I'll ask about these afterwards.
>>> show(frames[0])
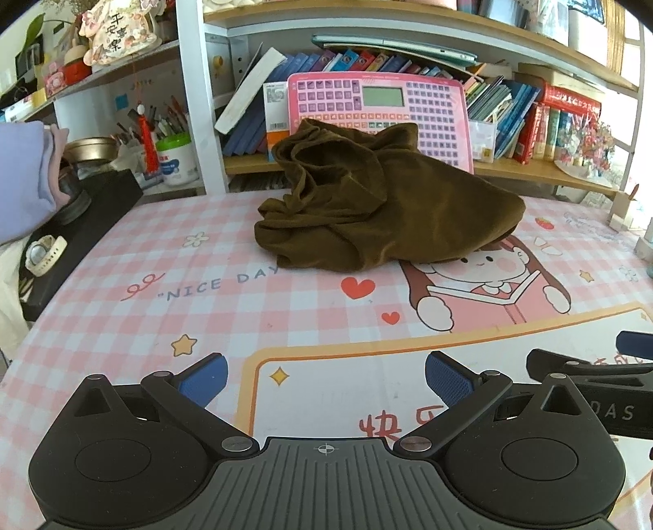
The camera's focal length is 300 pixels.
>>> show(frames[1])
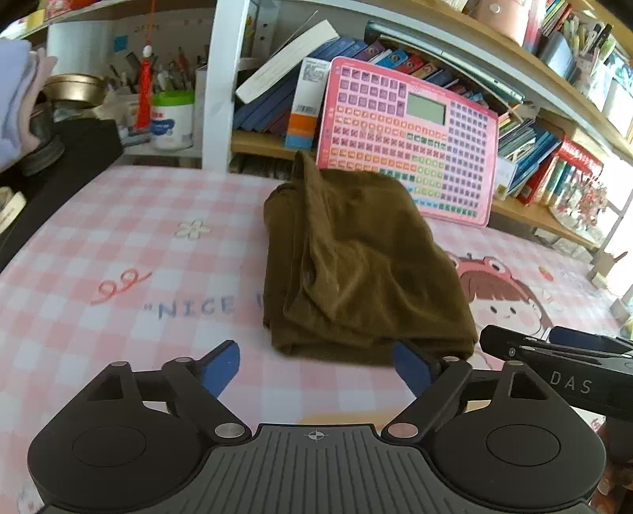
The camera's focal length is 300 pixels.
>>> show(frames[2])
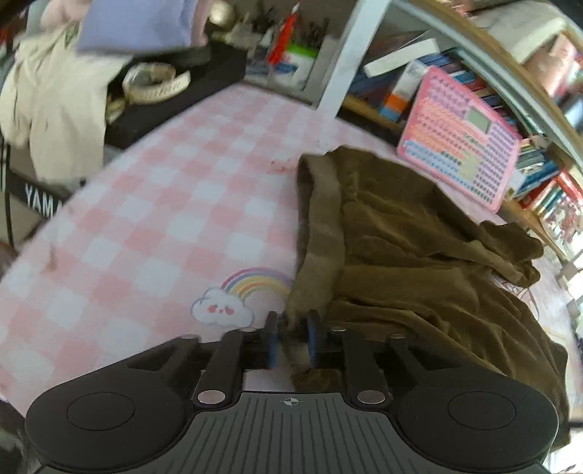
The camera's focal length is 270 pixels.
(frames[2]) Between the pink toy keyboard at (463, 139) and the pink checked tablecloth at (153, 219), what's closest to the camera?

The pink checked tablecloth

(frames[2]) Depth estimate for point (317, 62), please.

18.9 inches

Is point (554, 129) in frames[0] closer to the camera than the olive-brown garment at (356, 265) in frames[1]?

No

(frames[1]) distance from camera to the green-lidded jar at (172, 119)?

15.9 inches

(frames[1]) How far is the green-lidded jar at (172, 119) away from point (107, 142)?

4.7 inches

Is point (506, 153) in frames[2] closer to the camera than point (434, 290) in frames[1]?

No

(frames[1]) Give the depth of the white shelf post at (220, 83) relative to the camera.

12.8 inches

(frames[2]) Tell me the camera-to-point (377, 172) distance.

12.3 inches

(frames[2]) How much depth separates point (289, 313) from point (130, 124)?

3.4 inches

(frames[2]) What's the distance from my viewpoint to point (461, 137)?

17.8 inches

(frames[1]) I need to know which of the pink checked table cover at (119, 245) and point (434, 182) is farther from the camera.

Point (434, 182)

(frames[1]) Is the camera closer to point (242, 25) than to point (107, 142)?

Yes

